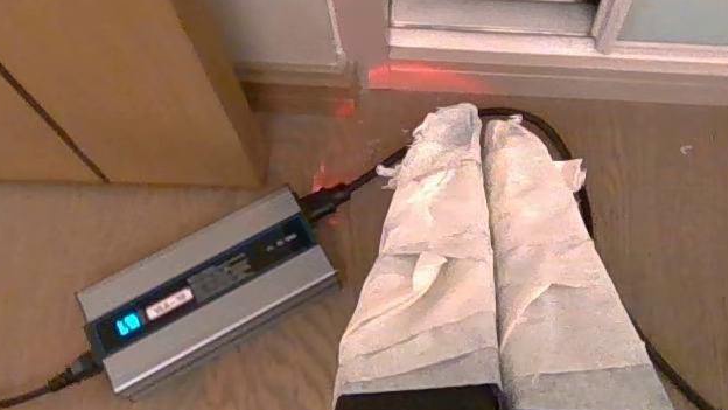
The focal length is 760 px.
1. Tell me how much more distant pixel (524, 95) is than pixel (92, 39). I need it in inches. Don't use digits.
Eleven inches.
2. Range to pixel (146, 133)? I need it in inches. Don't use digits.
Twenty-seven inches.
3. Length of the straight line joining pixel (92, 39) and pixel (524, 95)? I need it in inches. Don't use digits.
Eighteen inches.
